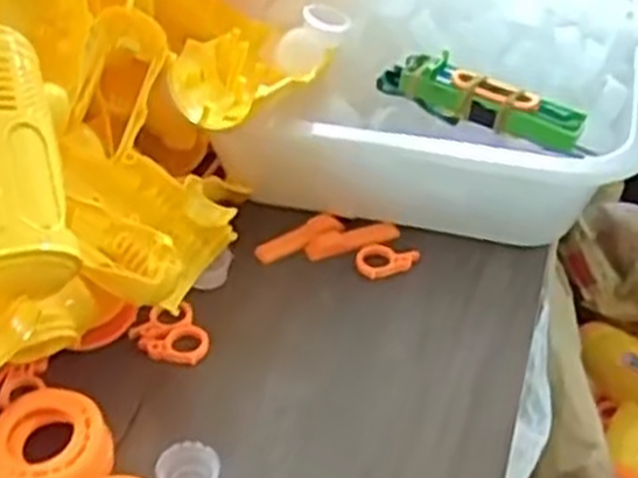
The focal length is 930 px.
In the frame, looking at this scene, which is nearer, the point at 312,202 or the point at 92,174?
the point at 92,174

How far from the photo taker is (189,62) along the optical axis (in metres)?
0.53

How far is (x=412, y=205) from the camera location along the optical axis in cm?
57.4

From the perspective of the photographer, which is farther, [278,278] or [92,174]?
[278,278]

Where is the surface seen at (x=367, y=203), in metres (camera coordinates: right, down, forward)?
(0.031, -0.022, 0.585)

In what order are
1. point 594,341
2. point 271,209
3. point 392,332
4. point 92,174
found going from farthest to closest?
point 594,341 > point 271,209 > point 392,332 > point 92,174

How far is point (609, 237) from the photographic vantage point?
2.837 feet

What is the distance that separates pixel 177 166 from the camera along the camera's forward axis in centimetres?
63.3

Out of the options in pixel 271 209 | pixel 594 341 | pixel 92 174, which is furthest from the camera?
pixel 594 341

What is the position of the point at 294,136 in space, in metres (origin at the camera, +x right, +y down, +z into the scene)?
(-0.015, -0.060, 0.551)

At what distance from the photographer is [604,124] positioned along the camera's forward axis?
0.58 meters

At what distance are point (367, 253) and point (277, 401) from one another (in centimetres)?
12.0

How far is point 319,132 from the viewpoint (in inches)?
21.25

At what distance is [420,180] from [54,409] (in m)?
0.24

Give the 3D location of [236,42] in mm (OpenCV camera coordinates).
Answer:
(-50, -118, 558)

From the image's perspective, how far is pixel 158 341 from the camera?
1.711 ft

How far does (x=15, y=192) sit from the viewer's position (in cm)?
41.1

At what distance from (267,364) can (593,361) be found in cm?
41.5

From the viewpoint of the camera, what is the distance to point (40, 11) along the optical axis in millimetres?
508

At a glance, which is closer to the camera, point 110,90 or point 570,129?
point 570,129

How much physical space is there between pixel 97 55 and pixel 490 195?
0.23 meters

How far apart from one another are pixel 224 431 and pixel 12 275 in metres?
0.14

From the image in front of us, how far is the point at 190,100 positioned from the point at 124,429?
0.18 meters
